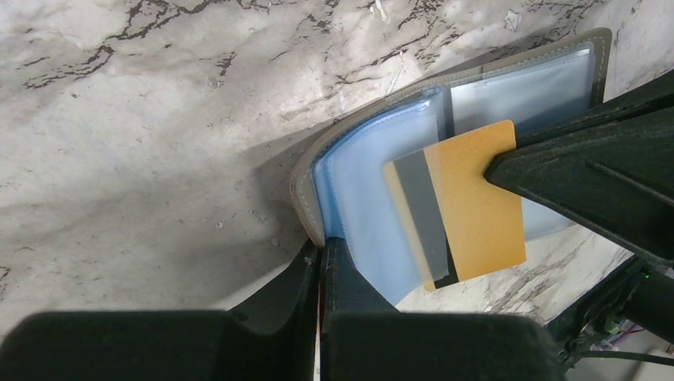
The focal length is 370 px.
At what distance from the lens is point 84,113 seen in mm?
98

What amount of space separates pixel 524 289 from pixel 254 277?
0.23 metres

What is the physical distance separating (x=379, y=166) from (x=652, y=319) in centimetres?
42.0

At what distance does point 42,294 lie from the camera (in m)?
0.11

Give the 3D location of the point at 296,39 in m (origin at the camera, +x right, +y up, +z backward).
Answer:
(-0.013, 0.048, -0.120)

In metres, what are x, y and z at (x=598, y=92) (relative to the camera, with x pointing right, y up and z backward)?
(0.118, 0.044, -0.166)

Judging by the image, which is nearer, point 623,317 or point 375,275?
point 375,275

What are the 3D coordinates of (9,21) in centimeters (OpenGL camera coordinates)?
(-7.4, 3.8, -8.5)

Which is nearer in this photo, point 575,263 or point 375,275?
point 375,275

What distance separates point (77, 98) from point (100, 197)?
2.8 centimetres

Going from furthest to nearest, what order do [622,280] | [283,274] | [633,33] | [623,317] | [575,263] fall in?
1. [623,317]
2. [622,280]
3. [575,263]
4. [633,33]
5. [283,274]

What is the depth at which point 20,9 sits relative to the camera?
85 mm

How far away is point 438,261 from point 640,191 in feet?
0.27

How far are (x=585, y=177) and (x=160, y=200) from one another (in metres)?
0.15

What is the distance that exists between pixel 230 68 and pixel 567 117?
0.14 meters

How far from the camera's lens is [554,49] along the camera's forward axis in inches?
6.01

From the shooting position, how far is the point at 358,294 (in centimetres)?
8.7

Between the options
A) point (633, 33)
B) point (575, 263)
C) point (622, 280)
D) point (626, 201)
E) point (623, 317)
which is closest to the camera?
point (626, 201)

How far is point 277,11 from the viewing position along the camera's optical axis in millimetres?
114

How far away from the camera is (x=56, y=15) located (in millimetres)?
89

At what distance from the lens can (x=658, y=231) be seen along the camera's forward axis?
5.67 inches

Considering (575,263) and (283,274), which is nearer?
(283,274)

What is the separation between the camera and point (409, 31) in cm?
14.1
